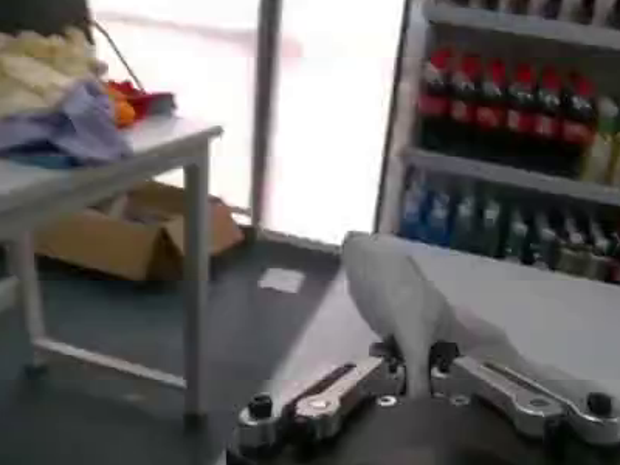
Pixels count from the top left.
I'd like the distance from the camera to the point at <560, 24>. 42.8 inches
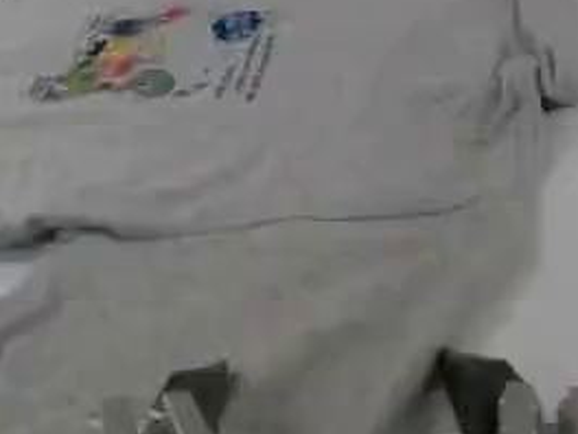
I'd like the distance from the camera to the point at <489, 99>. 14.4 inches
